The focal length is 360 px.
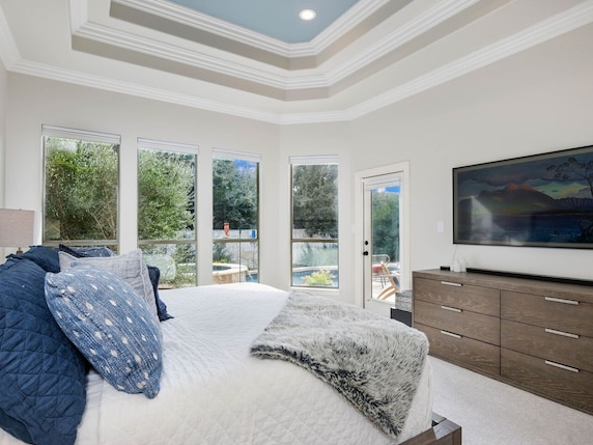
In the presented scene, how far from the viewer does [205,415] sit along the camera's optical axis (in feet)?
3.56

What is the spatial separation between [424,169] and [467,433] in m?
2.57

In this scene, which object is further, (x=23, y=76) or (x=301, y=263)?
(x=301, y=263)

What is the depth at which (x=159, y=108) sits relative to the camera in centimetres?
425

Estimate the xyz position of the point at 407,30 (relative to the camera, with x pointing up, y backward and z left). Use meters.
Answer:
(1.71, -3.20, -0.99)

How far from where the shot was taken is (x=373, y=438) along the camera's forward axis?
134cm

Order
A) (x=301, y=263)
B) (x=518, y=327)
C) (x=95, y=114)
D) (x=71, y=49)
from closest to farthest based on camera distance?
(x=518, y=327) < (x=71, y=49) < (x=95, y=114) < (x=301, y=263)

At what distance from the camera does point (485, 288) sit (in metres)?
2.78

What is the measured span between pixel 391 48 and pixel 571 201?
206cm

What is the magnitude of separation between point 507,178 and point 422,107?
128 cm

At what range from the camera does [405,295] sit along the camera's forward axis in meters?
3.67

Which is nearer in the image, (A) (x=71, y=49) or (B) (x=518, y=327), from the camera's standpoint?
(B) (x=518, y=327)

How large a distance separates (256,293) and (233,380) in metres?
1.36

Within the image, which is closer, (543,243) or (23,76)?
(543,243)

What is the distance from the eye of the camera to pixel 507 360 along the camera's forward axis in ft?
8.60

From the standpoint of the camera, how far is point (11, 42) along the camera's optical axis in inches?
121

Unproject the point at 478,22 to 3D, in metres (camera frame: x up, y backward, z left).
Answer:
(1.57, -2.82, -1.43)

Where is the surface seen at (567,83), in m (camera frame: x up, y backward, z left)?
(1.07, -2.75, -2.08)

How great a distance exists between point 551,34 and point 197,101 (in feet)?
11.9

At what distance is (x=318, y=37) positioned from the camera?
12.2ft

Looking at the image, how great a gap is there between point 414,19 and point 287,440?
3.26 m

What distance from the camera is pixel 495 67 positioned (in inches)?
127

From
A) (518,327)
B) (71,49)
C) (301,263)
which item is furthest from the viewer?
(301,263)
